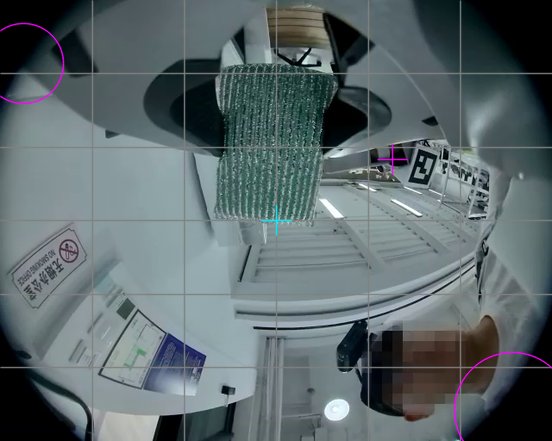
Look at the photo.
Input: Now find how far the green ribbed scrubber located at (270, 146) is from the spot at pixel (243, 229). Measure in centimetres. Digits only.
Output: 81.7
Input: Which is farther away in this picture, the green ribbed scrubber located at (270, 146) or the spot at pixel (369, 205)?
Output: spot at pixel (369, 205)
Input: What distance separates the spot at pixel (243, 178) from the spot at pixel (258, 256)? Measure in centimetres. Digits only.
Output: 214.2
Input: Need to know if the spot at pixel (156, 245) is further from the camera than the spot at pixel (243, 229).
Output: no
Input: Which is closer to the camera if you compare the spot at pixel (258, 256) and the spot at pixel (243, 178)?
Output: spot at pixel (243, 178)
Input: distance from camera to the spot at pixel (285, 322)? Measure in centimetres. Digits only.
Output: 122.3
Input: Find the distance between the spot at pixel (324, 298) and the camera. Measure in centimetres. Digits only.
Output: 115.0
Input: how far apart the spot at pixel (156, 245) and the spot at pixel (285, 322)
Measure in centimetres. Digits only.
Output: 143.3
